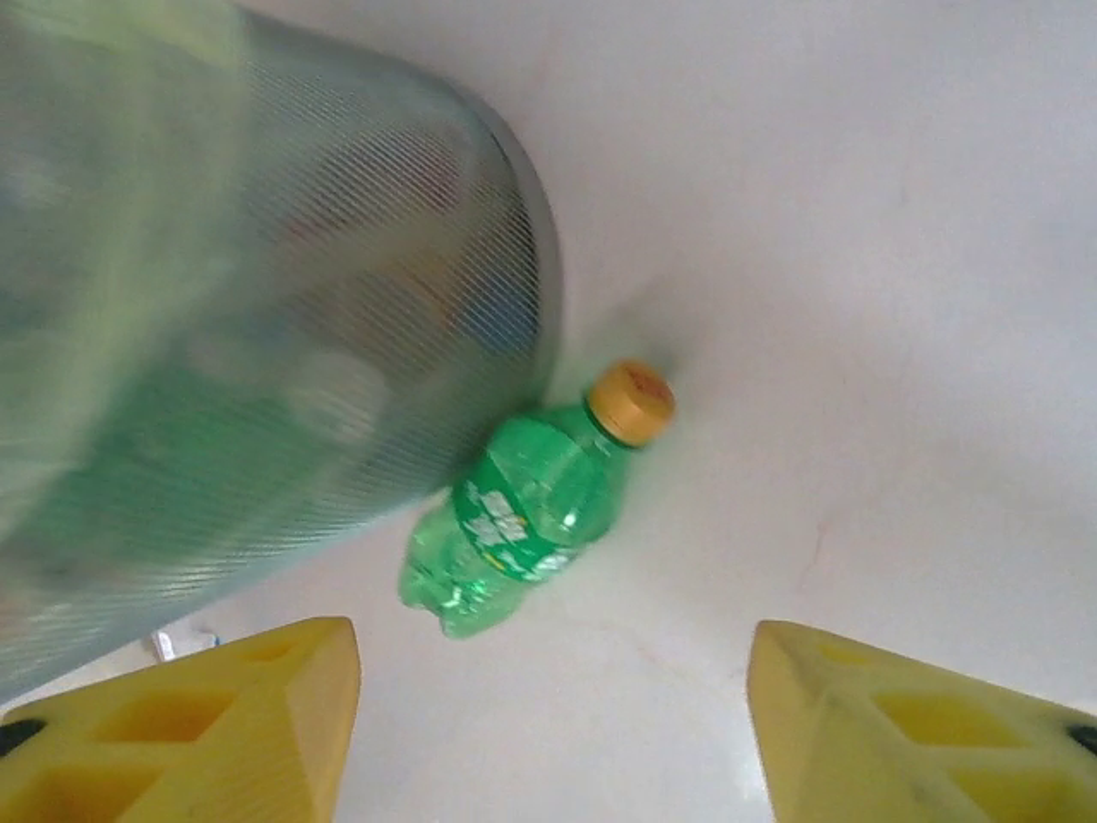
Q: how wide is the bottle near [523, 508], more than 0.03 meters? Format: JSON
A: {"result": true}
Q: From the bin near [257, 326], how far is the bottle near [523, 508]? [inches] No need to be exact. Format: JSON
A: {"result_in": 5}
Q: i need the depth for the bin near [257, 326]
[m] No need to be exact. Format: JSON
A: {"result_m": 0.18}
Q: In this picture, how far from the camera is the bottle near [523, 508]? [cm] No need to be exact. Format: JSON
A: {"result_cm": 26}
